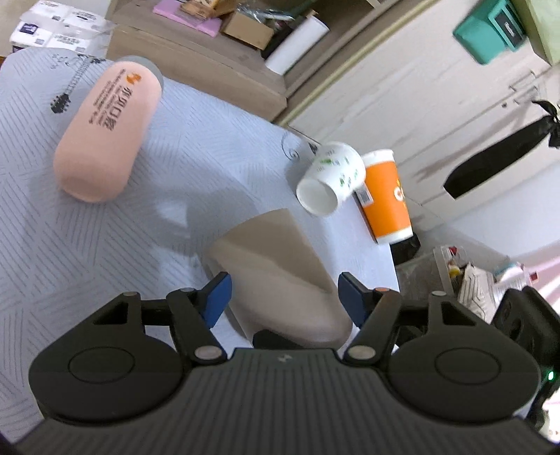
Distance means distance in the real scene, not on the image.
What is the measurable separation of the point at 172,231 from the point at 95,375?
160 mm

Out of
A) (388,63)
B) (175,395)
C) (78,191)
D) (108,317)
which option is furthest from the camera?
(388,63)

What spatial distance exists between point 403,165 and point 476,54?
17.50 inches

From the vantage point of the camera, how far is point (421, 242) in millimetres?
1337

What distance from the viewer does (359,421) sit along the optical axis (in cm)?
3.8

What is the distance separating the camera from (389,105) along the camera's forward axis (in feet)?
1.796

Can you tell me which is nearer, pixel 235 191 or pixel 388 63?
pixel 235 191

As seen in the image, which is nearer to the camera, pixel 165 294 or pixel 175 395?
pixel 175 395

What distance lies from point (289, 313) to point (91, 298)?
0.133 meters

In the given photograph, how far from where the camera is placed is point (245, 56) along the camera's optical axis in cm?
54.0

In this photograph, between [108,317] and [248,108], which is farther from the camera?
[248,108]

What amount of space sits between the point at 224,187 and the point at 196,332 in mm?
192

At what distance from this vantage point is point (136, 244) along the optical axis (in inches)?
6.73

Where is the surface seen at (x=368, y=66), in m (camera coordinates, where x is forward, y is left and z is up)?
(0.456, -0.176, 0.310)

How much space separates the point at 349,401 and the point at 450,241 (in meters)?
1.468

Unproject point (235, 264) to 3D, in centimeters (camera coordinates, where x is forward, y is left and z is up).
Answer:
(16.6, 3.1, -3.1)

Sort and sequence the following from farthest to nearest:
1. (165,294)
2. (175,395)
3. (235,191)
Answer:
(235,191), (165,294), (175,395)

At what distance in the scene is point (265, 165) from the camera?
11.72 inches

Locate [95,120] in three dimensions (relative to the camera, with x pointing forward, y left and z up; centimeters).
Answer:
(12.3, 11.7, 5.9)

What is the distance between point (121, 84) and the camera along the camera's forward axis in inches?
5.55

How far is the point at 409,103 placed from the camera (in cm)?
53.7

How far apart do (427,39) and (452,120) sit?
27.7 cm

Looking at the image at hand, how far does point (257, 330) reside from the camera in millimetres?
156
